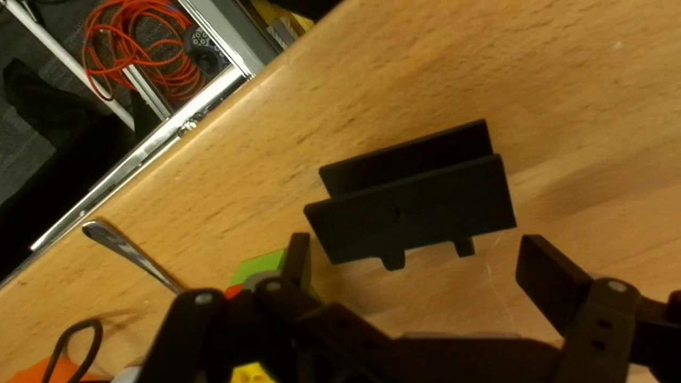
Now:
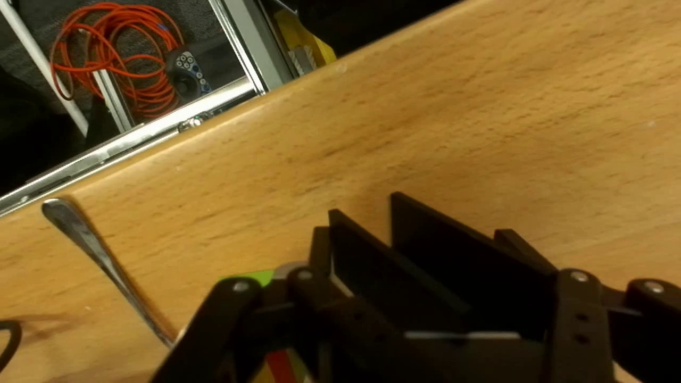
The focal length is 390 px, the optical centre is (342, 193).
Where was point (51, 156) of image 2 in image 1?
[111, 154]
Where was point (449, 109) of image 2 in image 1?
[401, 76]
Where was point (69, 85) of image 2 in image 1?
[107, 86]
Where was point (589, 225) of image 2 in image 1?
[572, 160]
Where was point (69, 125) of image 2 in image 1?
[118, 123]
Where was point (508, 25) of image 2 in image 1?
out of view
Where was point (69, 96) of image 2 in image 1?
[109, 96]
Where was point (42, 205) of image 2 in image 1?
[83, 228]
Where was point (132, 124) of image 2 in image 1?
[168, 112]
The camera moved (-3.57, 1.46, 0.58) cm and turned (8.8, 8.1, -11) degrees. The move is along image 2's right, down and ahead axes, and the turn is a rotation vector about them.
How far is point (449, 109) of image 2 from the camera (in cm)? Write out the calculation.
In image 1: (401, 76)
Lens distortion: small
Without the rotation = (401, 76) rotated by (-8.8, -8.1, 11) degrees = (359, 147)
Shift in x = 359 - 449 = -90 px
Pixels from centre = 359 - 342 = 17 px
Depth = (focal length * move right - pixels from centre * move ahead) / shift = (390 * (-3.57) - 17 * 0.58) / (-90) = (-1392.3 - 9.86) / (-90) = -1402.16 / (-90) = 15.6 cm
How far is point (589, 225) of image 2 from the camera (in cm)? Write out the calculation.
In image 1: (572, 160)
Lens distortion: small
Without the rotation = (572, 160) rotated by (-8.8, -8.1, 11) degrees = (501, 257)
Shift in x = 501 - 589 = -88 px
Pixels from centre = 501 - 342 = 159 px
Depth = (focal length * move right - pixels from centre * move ahead) / shift = (390 * (-3.57) - 159 * 0.58) / (-88) = (-1392.3 - 92.22) / (-88) = -1484.52 / (-88) = 16.9 cm
